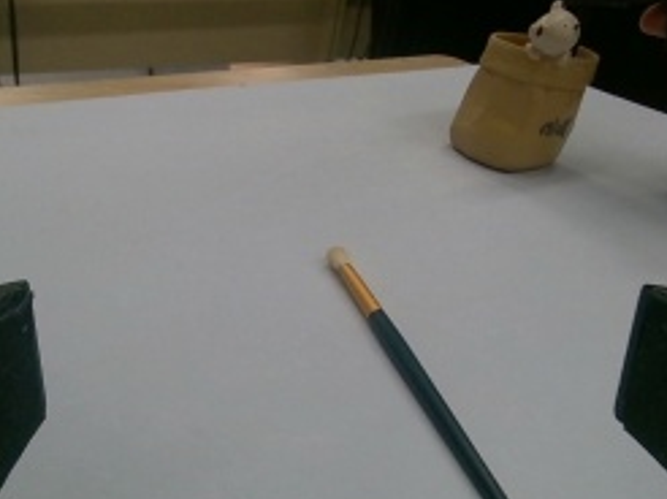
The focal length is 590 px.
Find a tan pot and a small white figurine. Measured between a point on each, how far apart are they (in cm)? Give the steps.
Tan pot: at (513, 120), depth ~ 38.2 cm
Small white figurine: at (554, 31), depth ~ 34.7 cm
Gap in the image plane ~ 4.5 cm
Depth gap = 38.2 - 34.7 = 3.5 cm
Distance = sqrt(gap in the image plane**2 + depth gap**2) = sqrt(4.5**2 + 3.5**2) = 5.7 cm
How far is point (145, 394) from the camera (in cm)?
19.8
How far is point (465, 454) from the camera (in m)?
0.187
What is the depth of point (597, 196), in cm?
38.8
